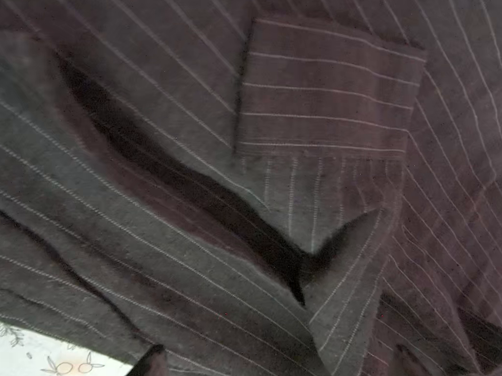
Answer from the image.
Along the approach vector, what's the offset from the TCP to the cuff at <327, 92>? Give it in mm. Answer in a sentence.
I'd say 82 millimetres.

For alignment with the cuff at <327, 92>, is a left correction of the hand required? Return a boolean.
false

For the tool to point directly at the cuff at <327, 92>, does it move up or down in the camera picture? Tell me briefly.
In the picture, up.

